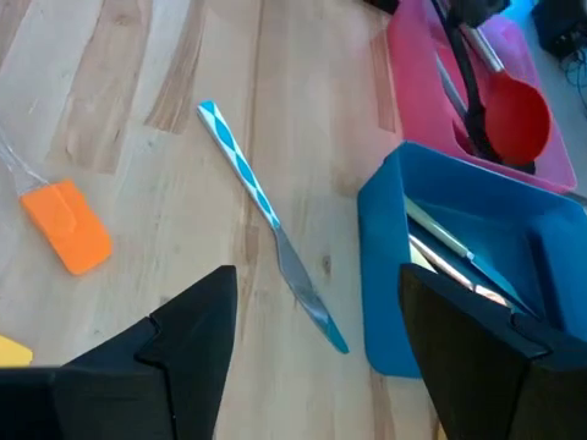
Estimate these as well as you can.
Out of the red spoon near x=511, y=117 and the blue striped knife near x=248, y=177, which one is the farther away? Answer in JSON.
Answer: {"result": "red spoon"}
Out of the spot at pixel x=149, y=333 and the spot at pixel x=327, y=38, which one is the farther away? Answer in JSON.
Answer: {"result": "spot at pixel x=327, y=38"}
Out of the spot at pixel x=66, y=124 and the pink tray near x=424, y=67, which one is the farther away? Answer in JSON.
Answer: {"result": "pink tray near x=424, y=67"}
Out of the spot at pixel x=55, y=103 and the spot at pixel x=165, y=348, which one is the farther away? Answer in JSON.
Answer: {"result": "spot at pixel x=55, y=103"}
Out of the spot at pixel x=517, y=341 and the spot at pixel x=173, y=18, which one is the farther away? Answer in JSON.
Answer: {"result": "spot at pixel x=173, y=18"}
